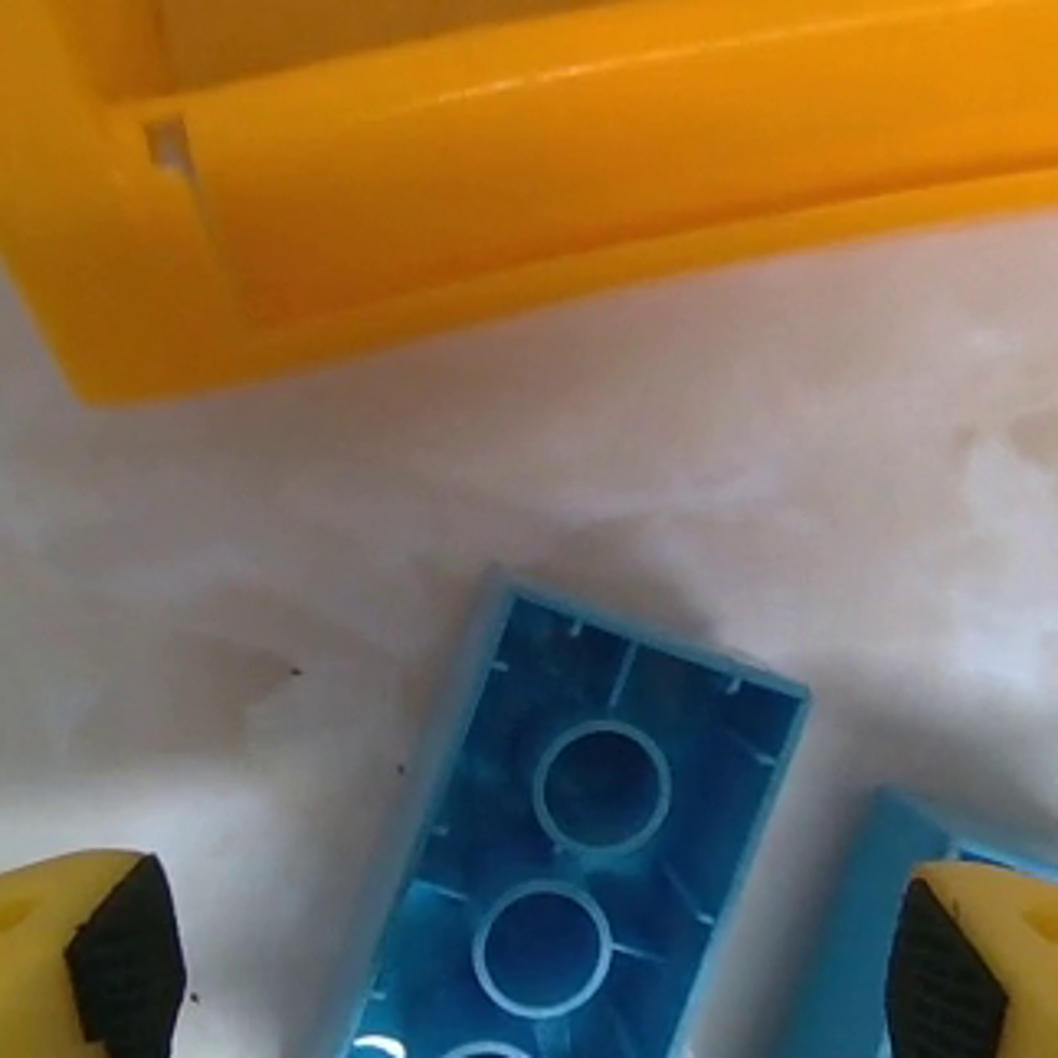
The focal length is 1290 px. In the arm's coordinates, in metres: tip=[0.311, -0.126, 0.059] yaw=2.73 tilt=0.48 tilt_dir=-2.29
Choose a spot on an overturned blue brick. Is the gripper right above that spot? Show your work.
Overturned blue brick: at (545, 931)
Going straight down, the gripper lands at: (468, 780)
Gap right in the image ≈ 0.007 m
Gap up in the image ≈ -0.013 m
Image right, in the arm's axes = (cos(yaw), sin(yaw)) = (cos(2.73), sin(2.73)) = (-0.916, 0.400)
Image up, in the arm's axes = (-sin(yaw), cos(yaw)) = (-0.400, -0.916)
Move = gap right × image right + gap up × image up = 0.007 × (-0.916, 0.400) + (-0.013) × (-0.400, -0.916) = (-0.001, 0.015) m
Target = tip + move = (0.311, -0.126) + (-0.001, 0.015) = (0.310, -0.111) m
Length of the move = √((-0.001)² + 0.015²) = 0.015 m
Lined up (within 0.02 m)? 0.015 < 0.02, so yes
